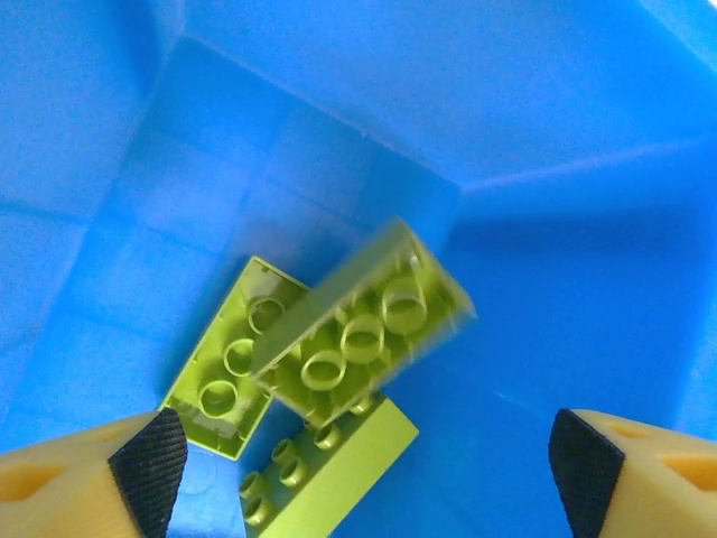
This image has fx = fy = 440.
If you listed the objects in the order a Hebrew reader scans a line, which comes first, the green brick at (389, 302) or the green lego at (220, 404)? Format: JSON
=> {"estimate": "the green brick"}
If the image were rotated 90 degrees clockwise, would the green brick at (389, 302) be above or below the green lego at (220, 404)? Format: JSON
=> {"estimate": "below"}
If you swept your eyes up from the bottom edge of the picture, which of the green brick at (389, 302) or the green lego at (220, 404) would you come to first? Format: JSON
=> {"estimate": "the green lego"}
